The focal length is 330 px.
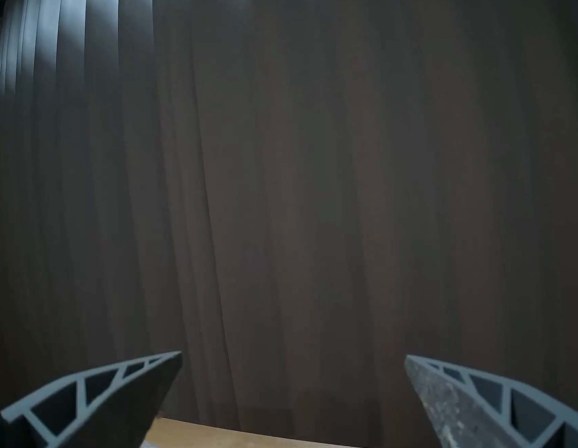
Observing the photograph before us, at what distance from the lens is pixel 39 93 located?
1471mm

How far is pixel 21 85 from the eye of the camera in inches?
61.30

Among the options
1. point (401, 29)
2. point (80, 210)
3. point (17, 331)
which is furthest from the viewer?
point (17, 331)

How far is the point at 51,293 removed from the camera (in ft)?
4.701

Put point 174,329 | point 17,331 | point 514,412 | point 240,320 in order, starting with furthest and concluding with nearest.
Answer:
point 17,331, point 174,329, point 240,320, point 514,412

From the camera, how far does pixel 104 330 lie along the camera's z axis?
1276 mm

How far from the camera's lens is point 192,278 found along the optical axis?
42.81 inches

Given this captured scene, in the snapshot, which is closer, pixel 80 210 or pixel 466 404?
pixel 466 404

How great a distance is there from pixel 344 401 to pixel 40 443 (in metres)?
0.972

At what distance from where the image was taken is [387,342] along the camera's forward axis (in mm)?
833

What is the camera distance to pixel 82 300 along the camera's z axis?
1319 mm

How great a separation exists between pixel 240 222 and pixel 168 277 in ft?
1.138

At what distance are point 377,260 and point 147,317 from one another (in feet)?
2.794

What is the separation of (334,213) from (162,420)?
635 millimetres

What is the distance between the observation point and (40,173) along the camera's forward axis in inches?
57.20

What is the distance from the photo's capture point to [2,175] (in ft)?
5.330

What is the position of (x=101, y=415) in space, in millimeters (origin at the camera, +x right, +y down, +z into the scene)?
(-42, 42, 65)

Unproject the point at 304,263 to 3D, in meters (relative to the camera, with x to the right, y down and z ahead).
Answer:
(0.042, 0.109, 0.937)

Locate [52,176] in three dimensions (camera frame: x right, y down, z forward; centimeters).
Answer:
(-106.2, -23.2, 141.3)

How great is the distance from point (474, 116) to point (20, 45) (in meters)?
2.187

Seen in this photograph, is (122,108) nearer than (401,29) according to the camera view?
No

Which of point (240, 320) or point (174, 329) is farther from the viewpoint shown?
point (174, 329)

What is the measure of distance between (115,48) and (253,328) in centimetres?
118.3
